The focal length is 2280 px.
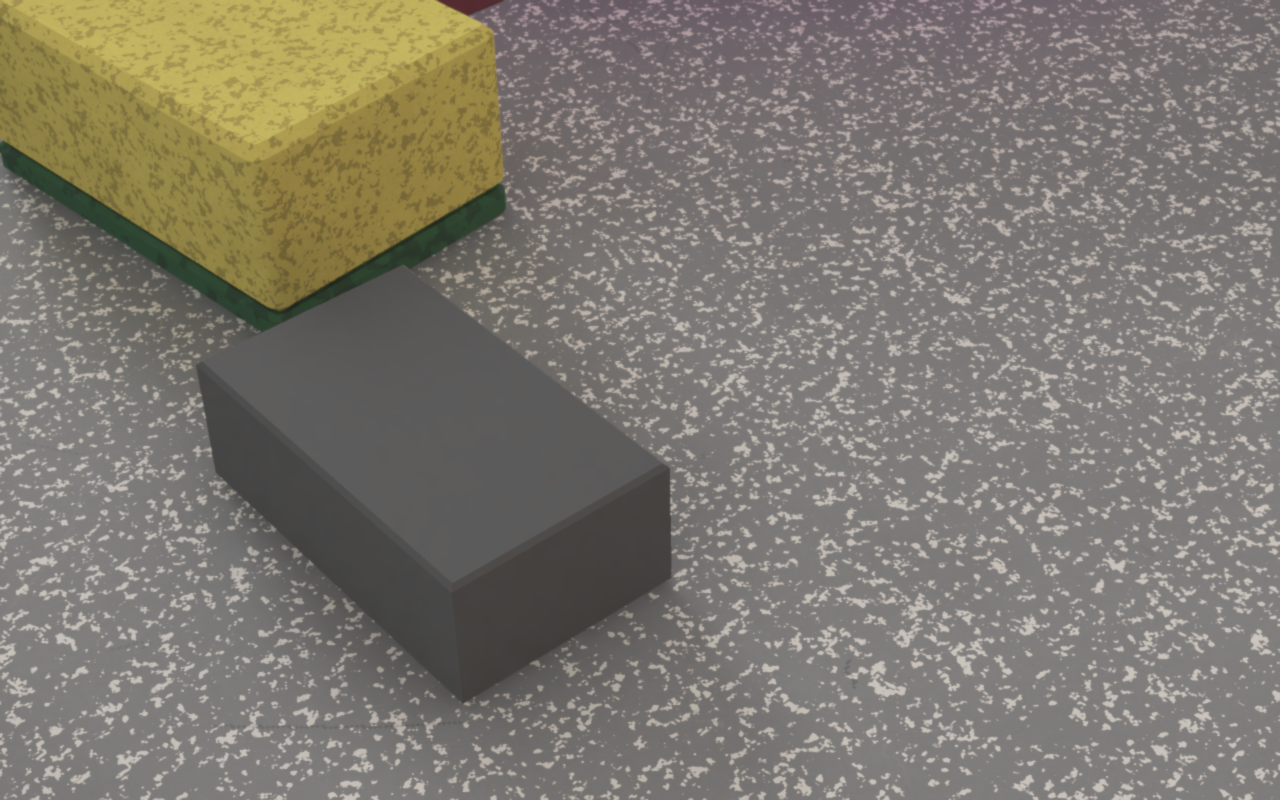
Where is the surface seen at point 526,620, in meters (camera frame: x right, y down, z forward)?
(-0.016, 0.032, 0.332)

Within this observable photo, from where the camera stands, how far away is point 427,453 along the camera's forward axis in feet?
1.112

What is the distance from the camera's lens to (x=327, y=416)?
13.62 inches

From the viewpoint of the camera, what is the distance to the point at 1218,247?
0.415 metres

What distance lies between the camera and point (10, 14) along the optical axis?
0.411 m

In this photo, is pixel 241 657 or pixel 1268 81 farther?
pixel 1268 81

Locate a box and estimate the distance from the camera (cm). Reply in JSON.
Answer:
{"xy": [438, 478], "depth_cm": 33.4}

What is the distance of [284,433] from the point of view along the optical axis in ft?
1.126

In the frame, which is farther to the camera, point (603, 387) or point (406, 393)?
point (603, 387)

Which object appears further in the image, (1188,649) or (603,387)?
(603,387)

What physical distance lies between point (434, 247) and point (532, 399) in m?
0.077

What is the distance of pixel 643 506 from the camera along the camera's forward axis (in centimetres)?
33.7

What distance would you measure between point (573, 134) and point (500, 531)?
143 mm

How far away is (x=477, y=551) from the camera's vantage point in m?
0.322

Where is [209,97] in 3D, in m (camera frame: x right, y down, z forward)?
(-0.073, -0.051, 0.386)

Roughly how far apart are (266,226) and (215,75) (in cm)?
3.0

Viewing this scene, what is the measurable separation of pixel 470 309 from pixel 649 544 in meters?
0.080

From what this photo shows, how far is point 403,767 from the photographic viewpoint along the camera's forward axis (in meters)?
0.323
